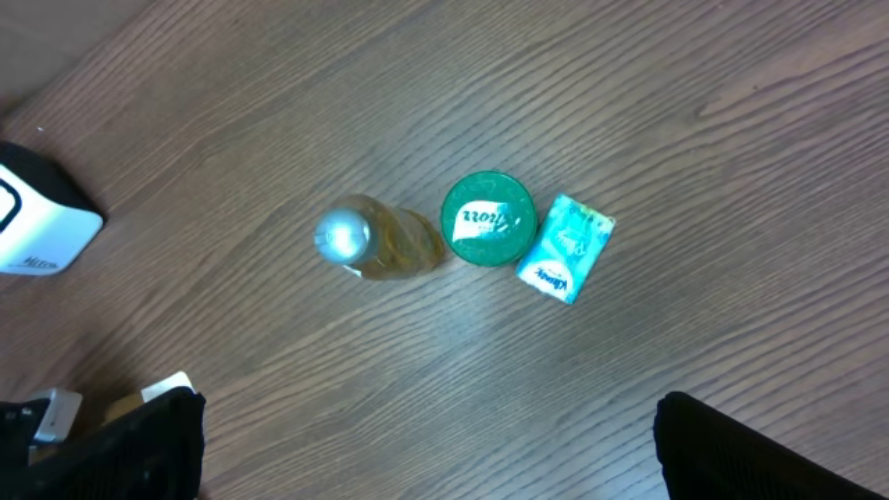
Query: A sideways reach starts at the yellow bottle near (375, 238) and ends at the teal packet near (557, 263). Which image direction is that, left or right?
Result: right
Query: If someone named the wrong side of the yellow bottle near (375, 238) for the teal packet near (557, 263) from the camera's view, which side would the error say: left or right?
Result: left
